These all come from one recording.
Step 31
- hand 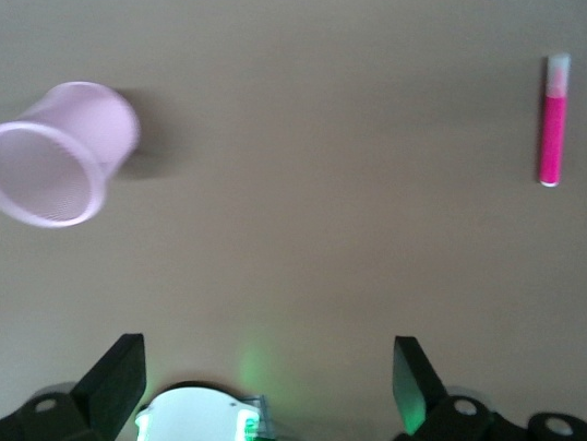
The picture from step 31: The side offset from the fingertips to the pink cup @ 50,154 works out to 0.217 metres left.
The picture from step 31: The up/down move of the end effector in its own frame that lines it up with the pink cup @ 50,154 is 0.086 metres up.
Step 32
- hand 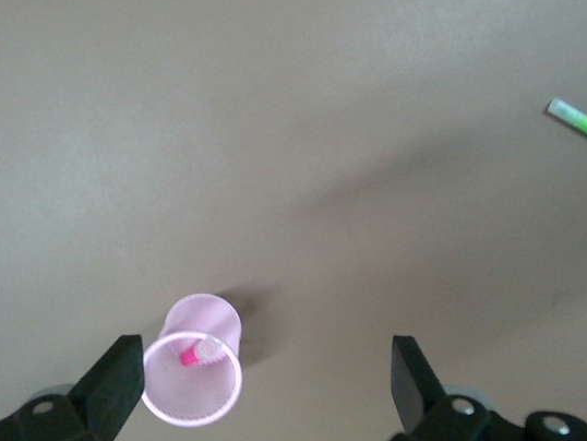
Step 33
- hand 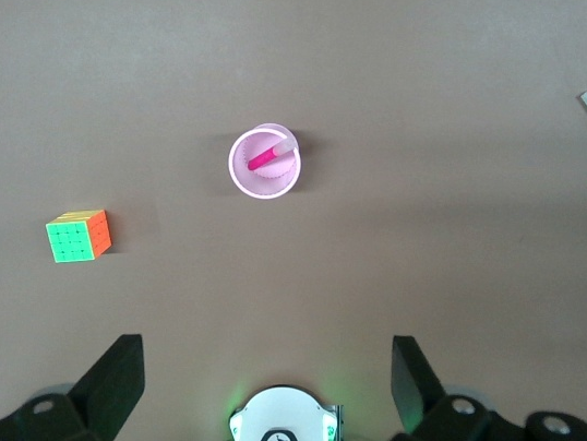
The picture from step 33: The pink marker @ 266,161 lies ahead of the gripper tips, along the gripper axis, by 0.441 metres.
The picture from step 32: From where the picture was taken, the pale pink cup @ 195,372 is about 0.456 metres away.
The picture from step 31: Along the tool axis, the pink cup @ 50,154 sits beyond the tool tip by 0.233 metres.
